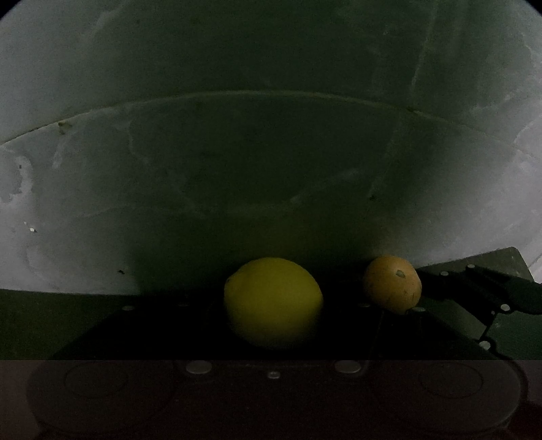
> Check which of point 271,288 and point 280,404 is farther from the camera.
point 271,288
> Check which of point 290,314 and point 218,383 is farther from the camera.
point 290,314
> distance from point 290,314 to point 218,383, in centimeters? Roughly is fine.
6
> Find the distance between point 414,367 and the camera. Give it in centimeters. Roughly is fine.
5
